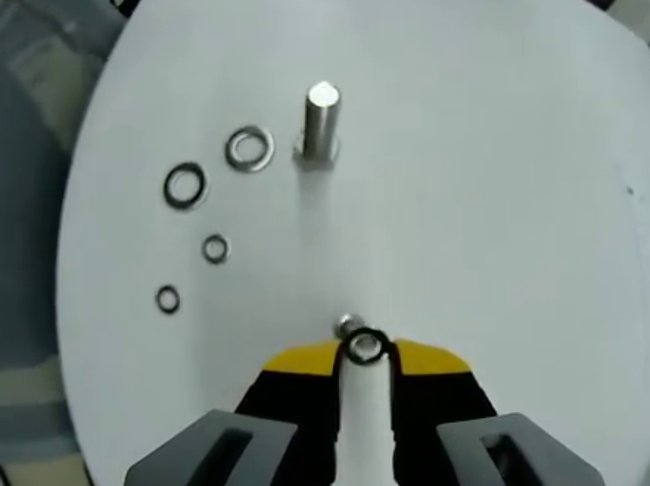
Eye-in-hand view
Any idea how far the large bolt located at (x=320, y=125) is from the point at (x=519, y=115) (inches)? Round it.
8
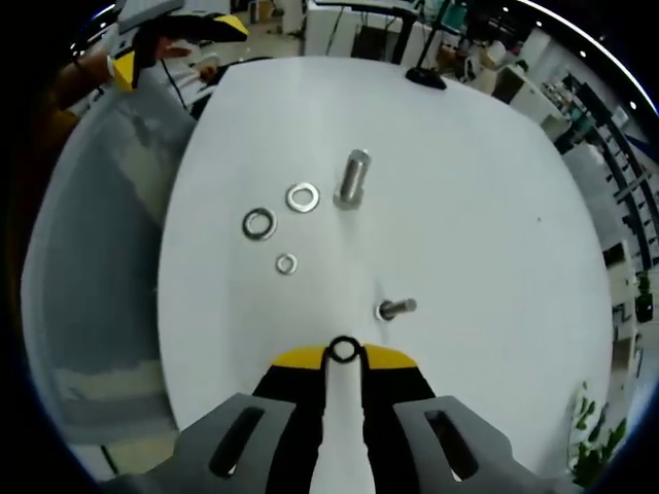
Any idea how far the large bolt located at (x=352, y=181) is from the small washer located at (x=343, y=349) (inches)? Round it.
6
